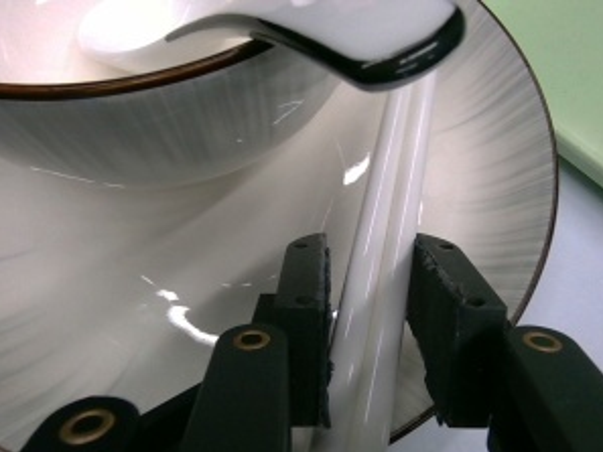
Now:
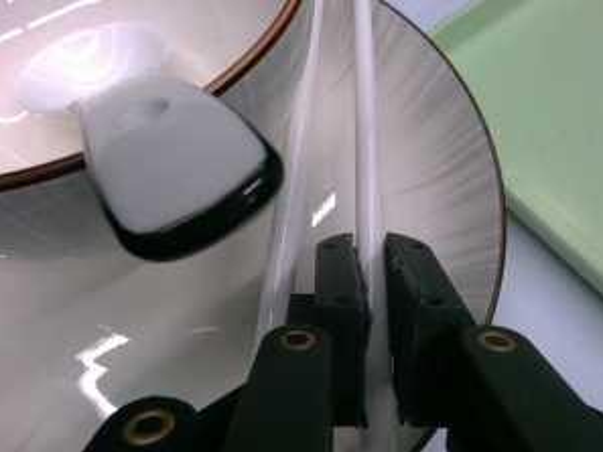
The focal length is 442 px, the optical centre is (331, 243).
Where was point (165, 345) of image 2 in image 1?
[241, 279]
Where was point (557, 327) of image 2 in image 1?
[593, 245]
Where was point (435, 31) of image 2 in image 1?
out of view
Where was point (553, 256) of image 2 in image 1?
[582, 184]
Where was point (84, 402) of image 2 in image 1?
[172, 333]
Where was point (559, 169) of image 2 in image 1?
[579, 108]
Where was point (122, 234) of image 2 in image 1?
[350, 64]
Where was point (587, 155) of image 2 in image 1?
out of view
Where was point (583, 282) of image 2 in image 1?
out of view
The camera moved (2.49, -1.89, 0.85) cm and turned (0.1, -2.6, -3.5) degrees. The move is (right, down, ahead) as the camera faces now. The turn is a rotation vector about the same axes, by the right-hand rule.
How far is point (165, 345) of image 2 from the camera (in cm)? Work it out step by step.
Match in image 1: (241, 279)
Lens distortion: small
Without the rotation = (241, 279) rotated by (-0.1, 2.6, 3.5) degrees = (260, 275)
Shift in x = 260 − 165 = 95 px
Pixels from centre = 260 − 331 = -71 px
Depth = (focal length × move right − pixels from centre × move ahead) ÷ shift = (442 × 2.49 − (-71) × 0.85) ÷ 95 = (1100.58 − (-60.35)) ÷ 95 = 1160.93 ÷ 95 = 12.2 cm
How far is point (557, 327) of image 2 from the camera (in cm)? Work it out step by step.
Match in image 1: (593, 245)
Lens distortion: small
Without the rotation = (593, 245) rotated by (-0.1, 2.6, 3.5) degrees = (620, 263)
Shift in y = 263 − 327 = -64 px
Pixels from centre = 263 − 243 = 20 px
Depth = (focal length × move down − pixels from centre × move ahead) ÷ shift = (442 × (-1.89) − 20 × 0.85) ÷ (-64) = (-835.38 − 17) ÷ (-64) = -852.38 ÷ (-64) = 13.3 cm
